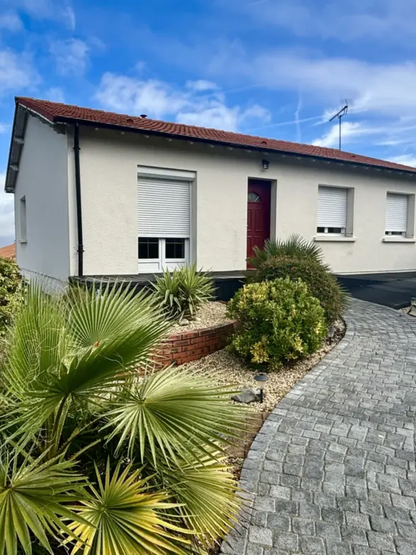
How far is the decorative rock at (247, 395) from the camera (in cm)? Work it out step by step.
Endpoints: (231, 396), (263, 399)
Physical size ≈ 40.3 cm
Size in the image = sqrt((263 - 231)^2 + (399 - 396)^2) = 32 px
Focal length ≈ 360 px
Distance from the camera = focal length * physical size / size in the image = 360 * 40.3 / 32 = 453.4 cm
